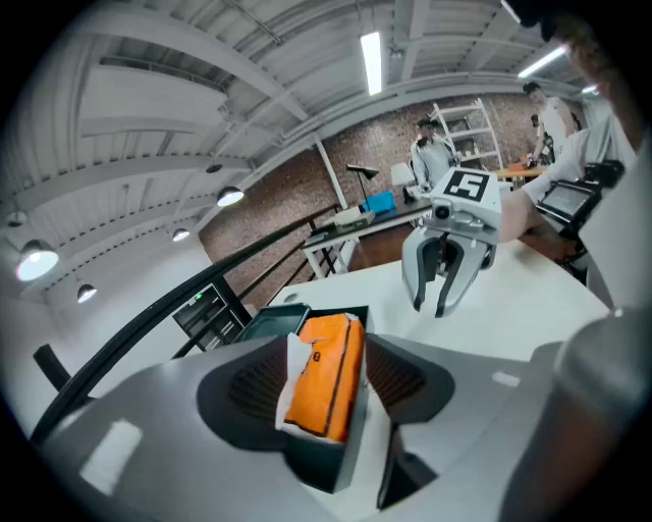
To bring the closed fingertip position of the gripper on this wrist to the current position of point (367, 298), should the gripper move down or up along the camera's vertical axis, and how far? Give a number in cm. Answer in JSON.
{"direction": "down", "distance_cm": 3.7}

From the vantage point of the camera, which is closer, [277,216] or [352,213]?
[352,213]

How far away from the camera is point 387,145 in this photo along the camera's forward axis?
87.03 inches

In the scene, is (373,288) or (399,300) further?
(373,288)

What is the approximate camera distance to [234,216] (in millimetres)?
3871

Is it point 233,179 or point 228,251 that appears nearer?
point 233,179

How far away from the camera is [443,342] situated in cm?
18.0

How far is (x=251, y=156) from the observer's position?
285.1cm

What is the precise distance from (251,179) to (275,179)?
708 mm

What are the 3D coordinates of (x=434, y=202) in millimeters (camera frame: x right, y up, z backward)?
(143, 76, -172)

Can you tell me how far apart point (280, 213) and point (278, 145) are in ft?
4.819

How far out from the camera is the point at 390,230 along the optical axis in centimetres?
279.1

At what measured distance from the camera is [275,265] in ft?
3.463

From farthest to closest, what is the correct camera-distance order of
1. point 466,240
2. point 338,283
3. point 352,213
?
point 352,213 > point 338,283 > point 466,240

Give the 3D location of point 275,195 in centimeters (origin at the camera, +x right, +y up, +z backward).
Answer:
(-114.8, 148.4, -326.9)

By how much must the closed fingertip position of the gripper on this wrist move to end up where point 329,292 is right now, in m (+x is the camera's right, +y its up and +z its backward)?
(0.003, -0.040, -0.331)

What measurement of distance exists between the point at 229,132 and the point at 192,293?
7.421 ft

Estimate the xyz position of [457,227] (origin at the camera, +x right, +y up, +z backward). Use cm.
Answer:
(16.7, 4.1, -15.7)

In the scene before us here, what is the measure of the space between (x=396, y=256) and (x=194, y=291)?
206.3 cm

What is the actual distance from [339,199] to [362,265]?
143.0 centimetres

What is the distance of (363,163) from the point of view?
247.5cm

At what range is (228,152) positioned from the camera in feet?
7.443

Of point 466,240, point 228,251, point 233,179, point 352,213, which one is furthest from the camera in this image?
point 228,251

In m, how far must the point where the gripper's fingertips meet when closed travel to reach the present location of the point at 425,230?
0.175

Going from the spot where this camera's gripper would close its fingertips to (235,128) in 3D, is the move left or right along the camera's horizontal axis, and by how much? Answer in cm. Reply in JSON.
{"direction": "left", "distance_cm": 125.7}

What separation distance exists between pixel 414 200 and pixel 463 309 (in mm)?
1194

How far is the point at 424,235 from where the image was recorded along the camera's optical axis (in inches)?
7.15
